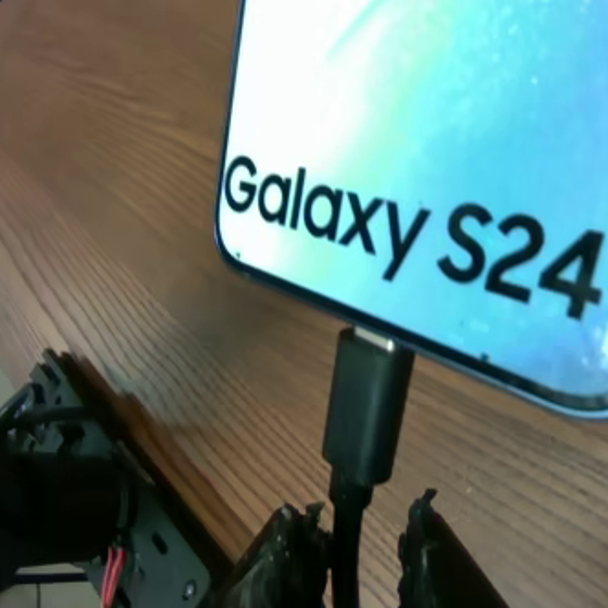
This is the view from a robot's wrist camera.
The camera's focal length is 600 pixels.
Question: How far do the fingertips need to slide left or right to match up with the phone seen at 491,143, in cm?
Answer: 1.4 cm to the right

